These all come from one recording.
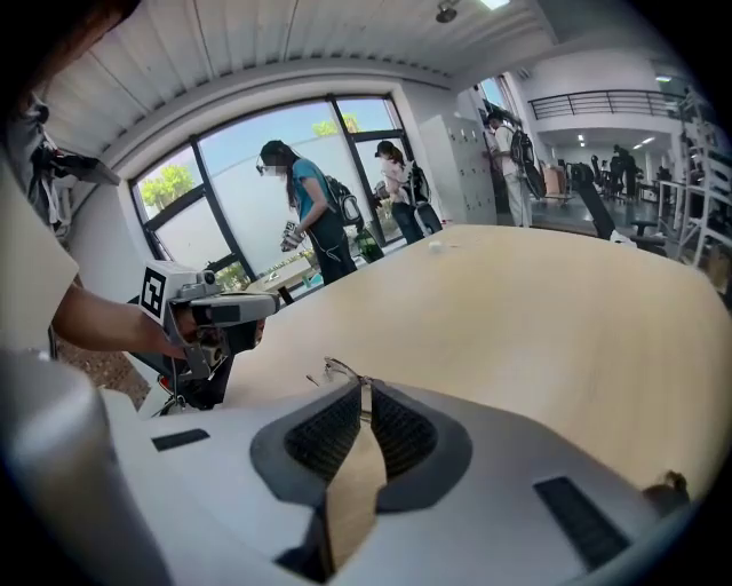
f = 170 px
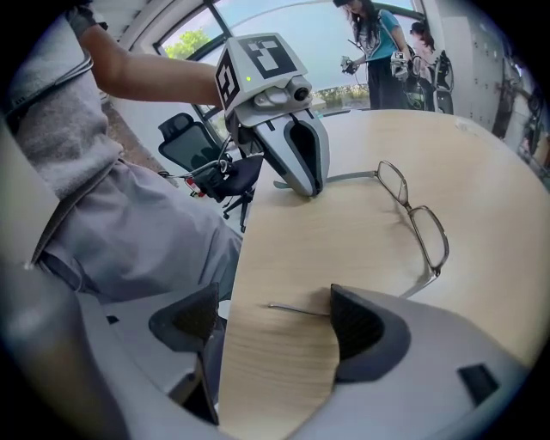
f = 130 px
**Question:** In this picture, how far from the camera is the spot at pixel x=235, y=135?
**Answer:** ~0.14 m

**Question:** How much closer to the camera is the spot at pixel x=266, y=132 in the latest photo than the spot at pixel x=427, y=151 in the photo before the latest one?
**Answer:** 1.71 m

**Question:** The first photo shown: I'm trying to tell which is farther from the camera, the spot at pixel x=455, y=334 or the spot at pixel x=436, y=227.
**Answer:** The spot at pixel x=436, y=227

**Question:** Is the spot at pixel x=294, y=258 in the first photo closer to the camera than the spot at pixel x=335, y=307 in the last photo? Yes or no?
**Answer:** No

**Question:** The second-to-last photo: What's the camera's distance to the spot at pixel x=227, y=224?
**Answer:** ~1.52 m

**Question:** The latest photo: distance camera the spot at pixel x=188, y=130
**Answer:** ~0.98 m

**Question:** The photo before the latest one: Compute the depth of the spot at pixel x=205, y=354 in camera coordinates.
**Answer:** ~0.17 m

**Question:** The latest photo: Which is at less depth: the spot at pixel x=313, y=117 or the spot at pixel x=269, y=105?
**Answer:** The spot at pixel x=269, y=105

